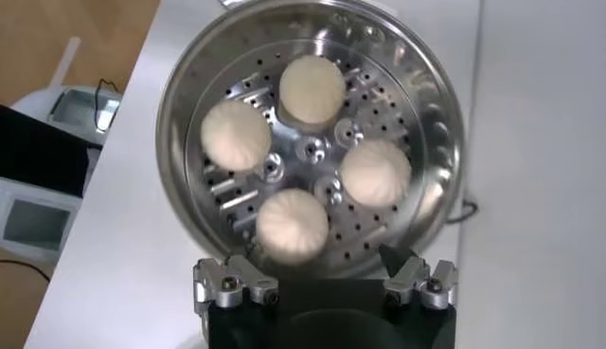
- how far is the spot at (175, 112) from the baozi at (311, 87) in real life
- My estimate is 14.2 cm.
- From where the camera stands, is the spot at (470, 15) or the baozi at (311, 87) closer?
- Looks like the baozi at (311, 87).
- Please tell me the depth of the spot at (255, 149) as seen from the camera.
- It's about 32.6 cm away.
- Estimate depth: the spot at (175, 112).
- The depth is 30.4 cm.
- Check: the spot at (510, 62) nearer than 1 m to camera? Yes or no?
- Yes.
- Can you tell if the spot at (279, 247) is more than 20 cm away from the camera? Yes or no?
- Yes.
